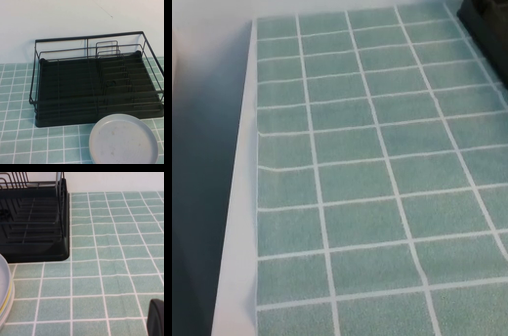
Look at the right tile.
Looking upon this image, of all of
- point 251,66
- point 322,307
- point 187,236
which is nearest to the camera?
point 322,307

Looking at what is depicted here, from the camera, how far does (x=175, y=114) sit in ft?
2.178

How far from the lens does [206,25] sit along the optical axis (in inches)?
23.92

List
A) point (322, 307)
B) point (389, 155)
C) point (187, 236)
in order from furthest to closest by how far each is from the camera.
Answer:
point (187, 236) > point (389, 155) > point (322, 307)

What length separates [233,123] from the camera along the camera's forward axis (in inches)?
26.57

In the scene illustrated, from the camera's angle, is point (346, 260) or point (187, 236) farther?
point (187, 236)

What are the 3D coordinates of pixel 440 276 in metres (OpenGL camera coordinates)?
(0.058, -0.062, -0.339)

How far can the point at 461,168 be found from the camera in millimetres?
413

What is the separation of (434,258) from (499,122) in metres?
0.146

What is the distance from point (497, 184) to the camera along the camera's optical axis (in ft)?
1.304

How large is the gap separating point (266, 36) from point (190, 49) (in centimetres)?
9.0

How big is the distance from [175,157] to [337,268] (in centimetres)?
40.4

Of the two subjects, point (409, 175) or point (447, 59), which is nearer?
point (409, 175)

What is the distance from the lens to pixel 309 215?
0.386 meters

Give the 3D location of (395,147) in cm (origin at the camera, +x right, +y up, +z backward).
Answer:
(4.1, 1.5, -43.5)

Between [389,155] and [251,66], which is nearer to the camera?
[389,155]

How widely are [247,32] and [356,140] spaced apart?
0.766 feet

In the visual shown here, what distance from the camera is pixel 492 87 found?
0.485 m

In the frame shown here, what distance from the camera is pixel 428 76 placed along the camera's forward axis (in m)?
0.507

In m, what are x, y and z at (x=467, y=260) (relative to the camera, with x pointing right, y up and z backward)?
(0.075, -0.054, -0.348)

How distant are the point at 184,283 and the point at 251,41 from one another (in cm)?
39.4

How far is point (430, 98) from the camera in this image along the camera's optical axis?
48.2 cm

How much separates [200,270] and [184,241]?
0.194 ft
